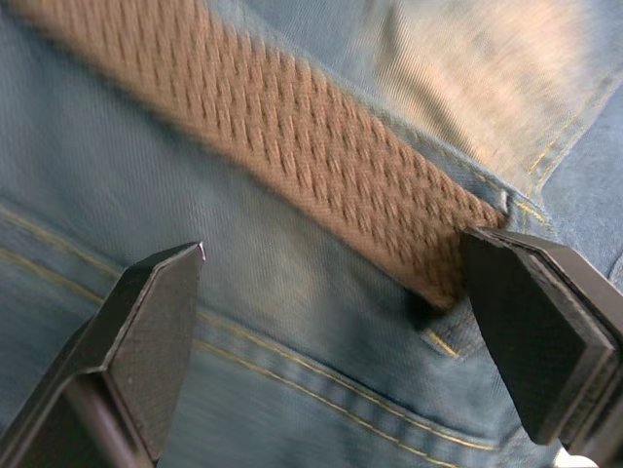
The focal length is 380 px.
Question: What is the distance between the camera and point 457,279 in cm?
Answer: 10

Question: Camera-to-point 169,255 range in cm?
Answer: 8

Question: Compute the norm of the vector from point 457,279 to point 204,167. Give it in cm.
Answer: 7

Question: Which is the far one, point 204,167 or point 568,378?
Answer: point 204,167

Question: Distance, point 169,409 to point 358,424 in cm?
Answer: 6

